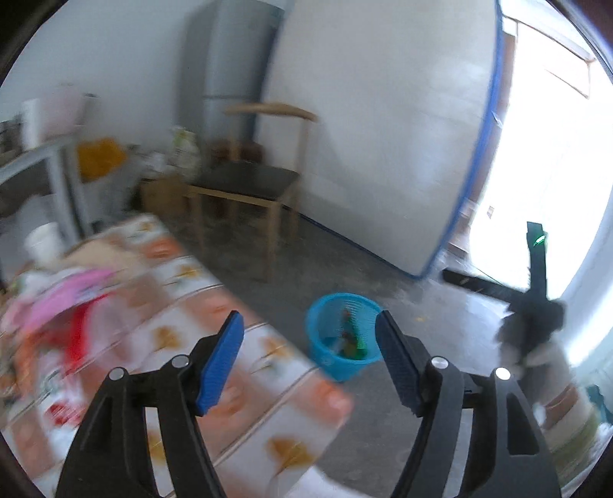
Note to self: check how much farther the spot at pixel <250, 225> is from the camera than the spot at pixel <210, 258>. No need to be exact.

1 foot

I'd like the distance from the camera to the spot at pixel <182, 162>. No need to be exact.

5 feet

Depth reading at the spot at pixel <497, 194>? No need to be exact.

5 feet

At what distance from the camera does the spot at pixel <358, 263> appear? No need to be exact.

4 feet

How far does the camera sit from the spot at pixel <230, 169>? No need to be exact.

3 feet

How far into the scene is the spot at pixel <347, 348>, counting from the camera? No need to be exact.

2 feet

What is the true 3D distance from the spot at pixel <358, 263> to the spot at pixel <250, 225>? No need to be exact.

2 feet

